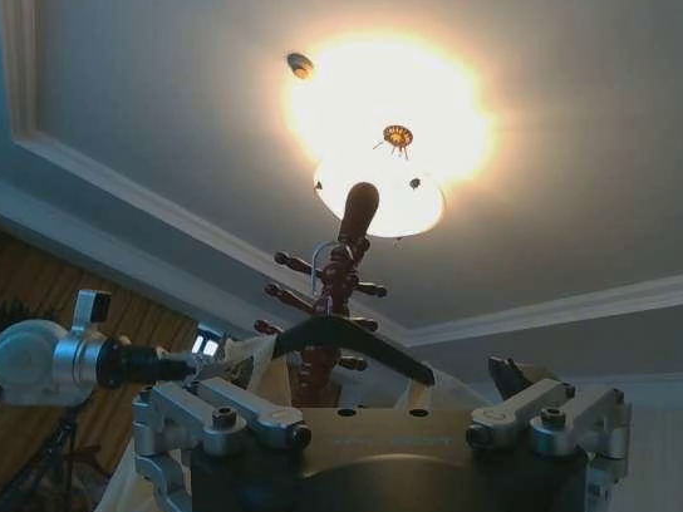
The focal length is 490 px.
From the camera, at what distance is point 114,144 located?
3.135m

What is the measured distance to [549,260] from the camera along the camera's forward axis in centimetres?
281.0

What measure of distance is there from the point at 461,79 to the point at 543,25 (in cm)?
36.0

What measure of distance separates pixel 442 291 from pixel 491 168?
1439mm

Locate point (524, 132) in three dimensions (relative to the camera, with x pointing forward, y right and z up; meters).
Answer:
(2.036, 0.764, 0.518)

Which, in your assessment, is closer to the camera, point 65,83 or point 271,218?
point 65,83

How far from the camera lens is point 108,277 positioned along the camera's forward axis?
4521mm

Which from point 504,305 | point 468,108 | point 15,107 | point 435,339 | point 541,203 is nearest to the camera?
point 468,108

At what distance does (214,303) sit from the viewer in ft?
14.815

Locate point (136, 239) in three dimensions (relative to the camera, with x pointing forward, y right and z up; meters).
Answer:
(4.043, -1.682, 0.140)

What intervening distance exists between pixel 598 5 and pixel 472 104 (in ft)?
1.901

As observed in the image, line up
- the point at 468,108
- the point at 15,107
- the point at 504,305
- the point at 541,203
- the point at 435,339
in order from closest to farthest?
the point at 468,108 → the point at 541,203 → the point at 15,107 → the point at 504,305 → the point at 435,339

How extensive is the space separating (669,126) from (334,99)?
1.336 m

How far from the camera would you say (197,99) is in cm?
249.9

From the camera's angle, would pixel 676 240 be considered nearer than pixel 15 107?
Yes

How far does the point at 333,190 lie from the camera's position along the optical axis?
7.364 ft

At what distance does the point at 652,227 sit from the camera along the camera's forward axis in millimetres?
2304

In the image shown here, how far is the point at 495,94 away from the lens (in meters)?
1.918

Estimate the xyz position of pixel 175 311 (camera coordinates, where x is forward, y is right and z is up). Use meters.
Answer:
(4.955, -1.668, -0.561)

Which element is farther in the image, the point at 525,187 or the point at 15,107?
the point at 15,107

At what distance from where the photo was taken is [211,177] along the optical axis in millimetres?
3118

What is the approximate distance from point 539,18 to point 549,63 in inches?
7.27

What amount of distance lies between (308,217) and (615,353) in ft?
7.376
